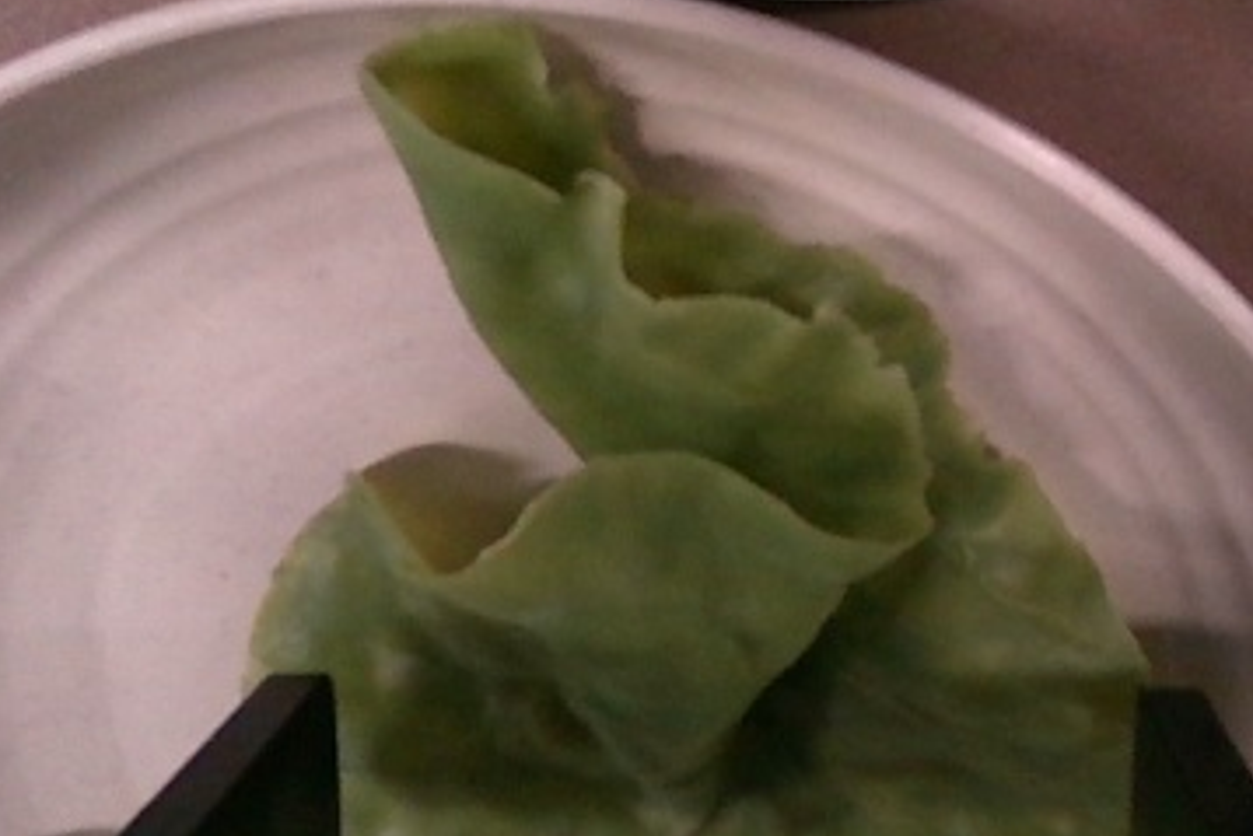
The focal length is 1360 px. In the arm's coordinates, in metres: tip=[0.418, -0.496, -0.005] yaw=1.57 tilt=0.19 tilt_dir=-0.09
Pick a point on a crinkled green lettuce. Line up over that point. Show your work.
Crinkled green lettuce: pixel (736, 722)
Spot straight below the gripper: (737, 751)
Error right in the picture ~ 0.001 m
Error up in the picture ~ 0.014 m
Picture right, in the arm's axes = (cos(yaw), sin(yaw)) = (cos(1.57), sin(1.57)) = (0.001, 1.000)
Picture up, in the arm's axes = (-sin(yaw), cos(yaw)) = (-1.000, 0.001)
Move = error right * picture right + error up * picture up = 0.001 * (0.001, 1.000) + 0.014 * (-1.000, 0.001) = (-0.014, 0.001) m
Goal = tip + move = (0.418, -0.496) + (-0.014, 0.001) = (0.404, -0.495) m
Distance to move = sqrt((-0.014)**2 + 0.001**2) = 0.014 m
Already lined up (within 0.02 m)? 0.014 < 0.02, so yes
